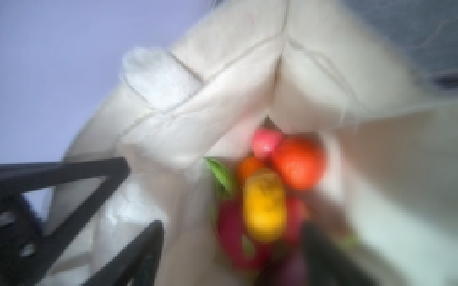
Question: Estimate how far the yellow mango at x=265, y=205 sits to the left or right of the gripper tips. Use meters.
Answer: 0.04 m right

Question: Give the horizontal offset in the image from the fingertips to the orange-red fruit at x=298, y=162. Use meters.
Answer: 0.09 m right

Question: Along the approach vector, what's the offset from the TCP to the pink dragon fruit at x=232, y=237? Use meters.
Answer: 0.09 m

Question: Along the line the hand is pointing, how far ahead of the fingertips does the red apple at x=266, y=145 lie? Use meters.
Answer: 0.15 m

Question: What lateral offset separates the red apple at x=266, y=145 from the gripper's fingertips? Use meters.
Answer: 0.06 m right

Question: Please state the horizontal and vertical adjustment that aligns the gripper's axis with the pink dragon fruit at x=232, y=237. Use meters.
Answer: 0.00 m right, 0.14 m down

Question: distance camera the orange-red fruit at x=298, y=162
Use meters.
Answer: 0.21 m

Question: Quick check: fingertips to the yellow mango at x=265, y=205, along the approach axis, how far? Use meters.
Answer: 0.07 m

